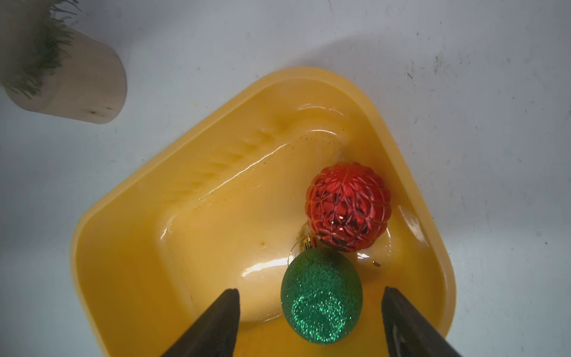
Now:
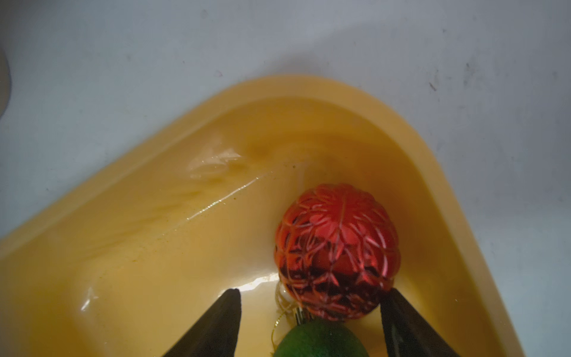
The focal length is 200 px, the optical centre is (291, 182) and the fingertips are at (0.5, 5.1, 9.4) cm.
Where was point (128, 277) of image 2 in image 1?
[189, 220]
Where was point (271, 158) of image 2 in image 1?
[290, 131]
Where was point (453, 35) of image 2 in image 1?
[424, 36]
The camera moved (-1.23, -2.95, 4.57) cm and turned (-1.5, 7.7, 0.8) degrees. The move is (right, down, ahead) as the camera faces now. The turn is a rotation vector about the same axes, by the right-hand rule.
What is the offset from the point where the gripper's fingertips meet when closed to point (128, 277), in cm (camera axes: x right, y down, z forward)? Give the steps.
Match in image 1: (189, 220)
Lens distortion: small
With the camera's turn undone = (189, 220) rotated by (1.5, -7.7, -0.8) degrees = (154, 219)
Disparity in y = 219 - 277 = -58 px
Pixels from centre = 219 - 182 = 37 px
Depth = (focal length * move down - pixels from centre * move ahead) / disparity = (200 * (-2.95) - 37 * 4.57) / (-58) = (-590 - 169.09) / (-58) = -759.09 / (-58) = 13.1 cm
Right of the camera ~ -10.8 cm
Down from the camera ~ 5.8 cm
From the fingertips = (right, down, depth) - fingertips = (-10.8, 5.8, 13.1) - (0.5, 5.1, 9.4) = (-11.3, 0.7, 3.7) cm
Between the fingers? no
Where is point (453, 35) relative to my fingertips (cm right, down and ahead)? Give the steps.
Match in image 1: (424, 36)
Lens distortion: small
With the camera's turn undone = (424, 36) rotated by (1.5, -7.7, -0.8) degrees = (388, 38)
Disparity in x = 388 - 453 = -65 px
Pixels from centre = 388 - 291 = 97 px
Depth = (focal length * move right - pixels from centre * move ahead) / disparity = (200 * (-1.23) - 97 * 4.57) / (-65) = (-246 - 443.29) / (-65) = -689.29 / (-65) = 10.6 cm
Right of the camera ~ 8.6 cm
Down from the camera ~ -7.3 cm
From the fingertips = (right, down, depth) - fingertips = (8.6, -7.3, 10.6) - (0.5, 5.1, 9.4) = (8.1, -12.4, 1.2) cm
Between the fingers? no
